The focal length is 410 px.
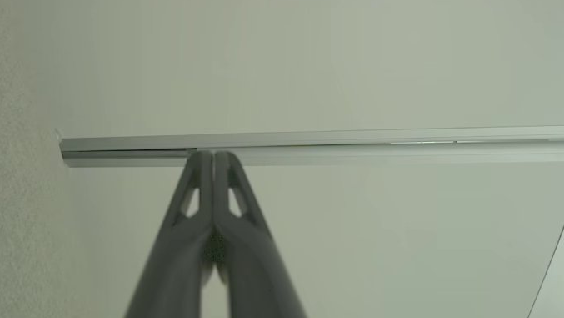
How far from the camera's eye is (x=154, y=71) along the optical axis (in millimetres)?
659

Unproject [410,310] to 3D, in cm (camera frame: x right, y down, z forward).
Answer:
(29.0, 34.7, 100.3)

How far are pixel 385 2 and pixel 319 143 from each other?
252 mm

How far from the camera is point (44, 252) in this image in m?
0.331

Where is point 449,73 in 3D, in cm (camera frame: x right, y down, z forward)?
(28.4, -14.7, 73.6)

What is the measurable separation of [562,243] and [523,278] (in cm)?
11.3

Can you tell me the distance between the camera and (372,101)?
2.434ft

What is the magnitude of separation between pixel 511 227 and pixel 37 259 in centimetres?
85.3

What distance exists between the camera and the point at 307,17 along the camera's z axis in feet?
2.145

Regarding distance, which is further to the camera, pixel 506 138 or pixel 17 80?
pixel 506 138

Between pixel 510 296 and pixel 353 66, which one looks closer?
pixel 353 66

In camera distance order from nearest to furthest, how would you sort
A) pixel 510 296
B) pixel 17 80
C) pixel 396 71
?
pixel 17 80 < pixel 396 71 < pixel 510 296

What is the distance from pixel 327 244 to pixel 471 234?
29.2cm

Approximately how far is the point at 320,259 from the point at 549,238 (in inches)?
17.76

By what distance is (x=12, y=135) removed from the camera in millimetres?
280

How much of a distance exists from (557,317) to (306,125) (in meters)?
0.708

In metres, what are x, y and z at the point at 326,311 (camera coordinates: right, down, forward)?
(0.100, 0.349, 0.981)

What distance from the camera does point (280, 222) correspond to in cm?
83.3

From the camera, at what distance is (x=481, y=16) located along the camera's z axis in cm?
69.4

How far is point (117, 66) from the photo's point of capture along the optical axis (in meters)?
0.645

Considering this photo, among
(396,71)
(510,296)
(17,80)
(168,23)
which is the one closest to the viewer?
(17,80)

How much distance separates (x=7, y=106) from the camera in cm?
27.5

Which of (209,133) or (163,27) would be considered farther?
(209,133)
